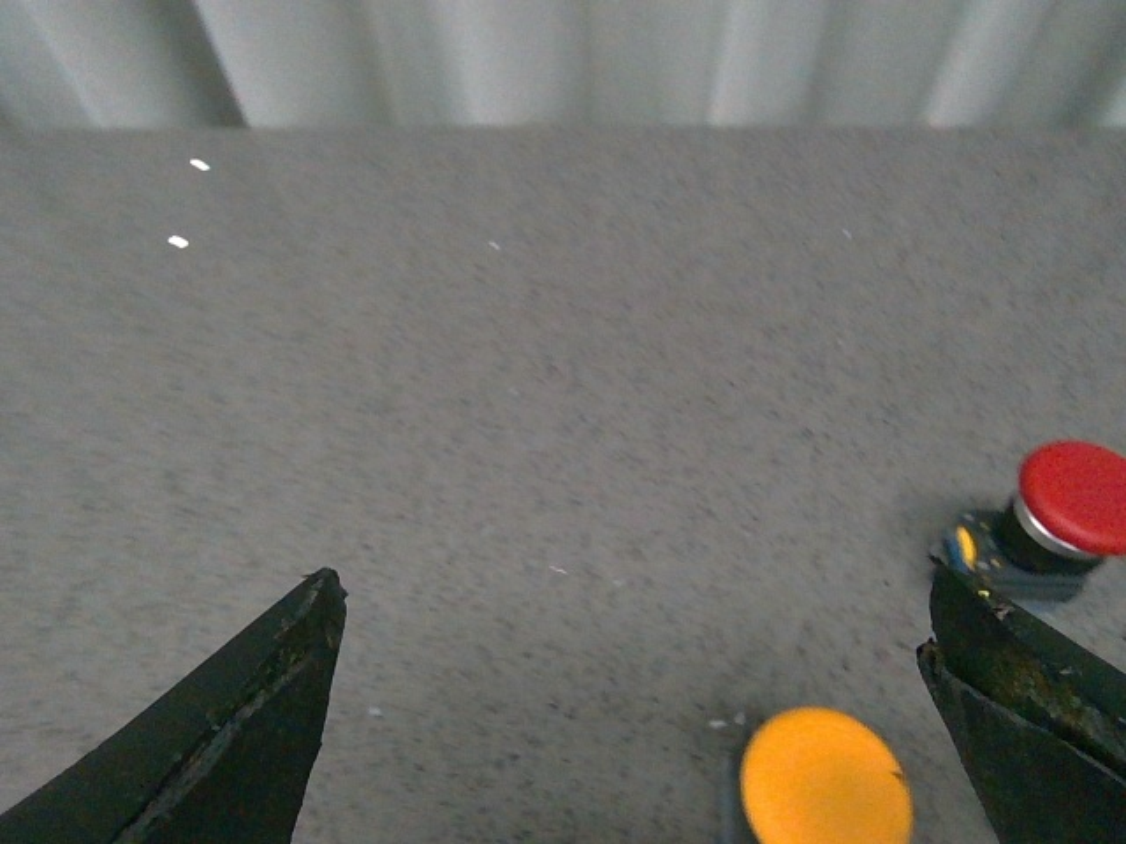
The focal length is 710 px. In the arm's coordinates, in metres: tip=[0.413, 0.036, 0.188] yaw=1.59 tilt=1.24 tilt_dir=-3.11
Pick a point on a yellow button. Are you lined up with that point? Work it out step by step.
Yellow button: pixel (822, 781)
Where the gripper would land if lowered straight down: (603, 827)
Error right in the image ≈ 0.050 m
Error up in the image ≈ -0.005 m (measured in the arm's xy plane; from this camera angle, the point appears above the landing spot)
Image right, in the arm's axes = (cos(yaw), sin(yaw)) = (cos(1.59), sin(1.59)) = (-0.019, 1.000)
Image up, in the arm's axes = (-sin(yaw), cos(yaw)) = (-1.000, -0.019)
Move = error right × image right + error up × image up = 0.050 × (-0.019, 1.000) + (-0.005) × (-1.000, -0.019) = (0.004, 0.050) m
Goal = tip + move = (0.413, 0.036) + (0.004, 0.050) = (0.417, 0.086) m
Distance to move = √(0.004² + 0.050²) = 0.050 m
Lined up (within 0.02 m)? 0.050 ≥ 0.02, so no
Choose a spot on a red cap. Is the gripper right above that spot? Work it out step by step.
Red cap: pixel (1074, 482)
Where the gripper would land if lowered straight down: (603, 827)
Error right in the image ≈ 0.142 m
Error up in the image ≈ 0.074 m
Image right, in the arm's axes = (cos(yaw), sin(yaw)) = (cos(1.59), sin(1.59)) = (-0.019, 1.000)
Image up, in the arm's axes = (-sin(yaw), cos(yaw)) = (-1.000, -0.019)
Move = error right × image right + error up × image up = 0.142 × (-0.019, 1.000) + 0.074 × (-1.000, -0.019) = (-0.077, 0.141) m
Goal = tip + move = (0.413, 0.036) + (-0.077, 0.141) = (0.336, 0.177) m
Distance to move = √((-0.077)² + 0.141²) = 0.161 m
Lined up (within 0.02 m)? 0.161 ≥ 0.02, so no
